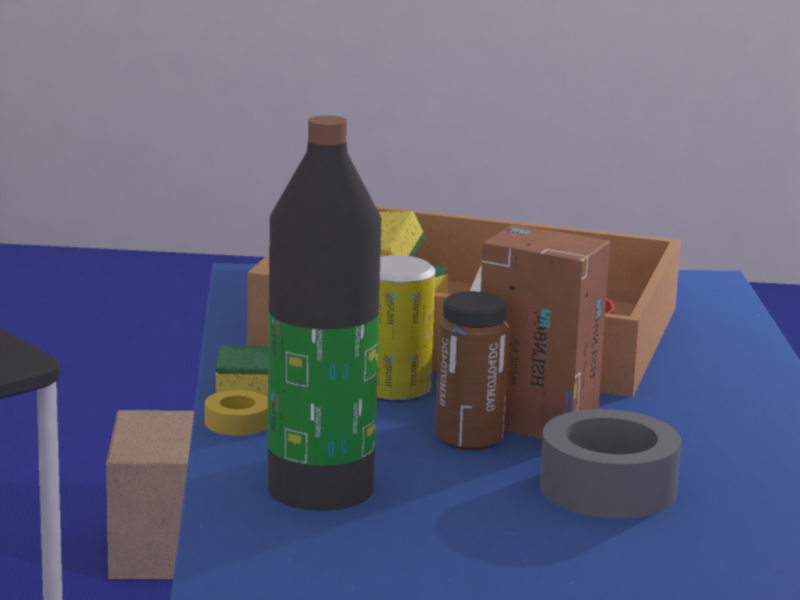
The camera depth at the bottle located at (323, 329) is 5 ft.
The distance between the lens and the jar located at (472, 370) is 6 ft.
A string stretched from the box located at (549, 321) to the surface at (179, 423) would measure 6 ft.
Measured point to point, the surface at (58, 593) and the bottle located at (323, 329) are 5 ft apart.
The distance of the surface at (612, 98) from the surface at (382, 232) is about 9 ft.
The range from the camera to the box located at (549, 321) is 6 ft.
